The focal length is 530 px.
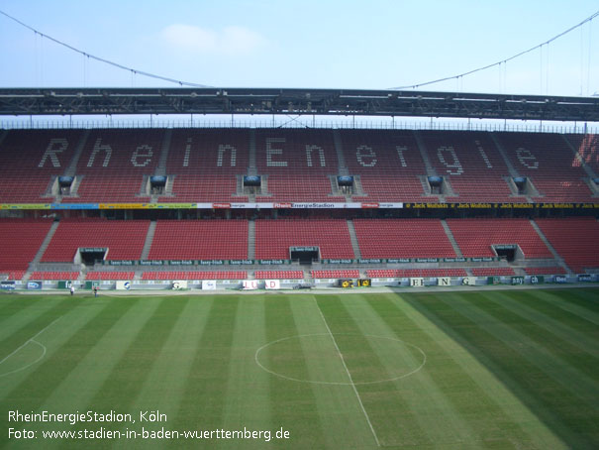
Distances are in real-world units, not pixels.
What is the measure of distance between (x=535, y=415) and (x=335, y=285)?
26382mm

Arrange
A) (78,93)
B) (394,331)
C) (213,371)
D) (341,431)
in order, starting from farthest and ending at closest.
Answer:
(78,93) > (394,331) > (213,371) > (341,431)

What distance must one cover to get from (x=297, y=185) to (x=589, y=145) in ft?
125

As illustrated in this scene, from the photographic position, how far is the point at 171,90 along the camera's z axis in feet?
175

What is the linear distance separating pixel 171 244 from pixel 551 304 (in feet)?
108

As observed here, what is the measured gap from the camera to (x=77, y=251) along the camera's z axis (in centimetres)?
4944

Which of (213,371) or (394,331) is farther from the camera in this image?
(394,331)

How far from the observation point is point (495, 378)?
24.0 metres

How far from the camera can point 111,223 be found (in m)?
53.4

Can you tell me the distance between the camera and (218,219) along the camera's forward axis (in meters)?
55.3

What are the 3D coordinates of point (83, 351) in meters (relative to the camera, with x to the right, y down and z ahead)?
(-11.16, 6.53, 27.48)

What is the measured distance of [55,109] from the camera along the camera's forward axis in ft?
184

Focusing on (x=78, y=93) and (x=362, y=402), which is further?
(x=78, y=93)

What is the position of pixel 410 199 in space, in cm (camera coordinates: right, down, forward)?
(1174, -267, 5628)

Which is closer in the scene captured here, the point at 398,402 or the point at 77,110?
the point at 398,402

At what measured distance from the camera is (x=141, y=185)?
5581 cm

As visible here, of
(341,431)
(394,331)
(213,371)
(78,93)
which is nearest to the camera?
(341,431)

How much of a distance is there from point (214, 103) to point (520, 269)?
35.1 metres

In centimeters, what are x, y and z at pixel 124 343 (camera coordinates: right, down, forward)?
(-951, 642, 2886)

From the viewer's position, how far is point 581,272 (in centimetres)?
4950

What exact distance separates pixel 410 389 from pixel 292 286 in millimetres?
23148

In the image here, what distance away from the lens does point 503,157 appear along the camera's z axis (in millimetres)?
63188

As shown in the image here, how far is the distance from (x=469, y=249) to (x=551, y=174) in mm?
17117
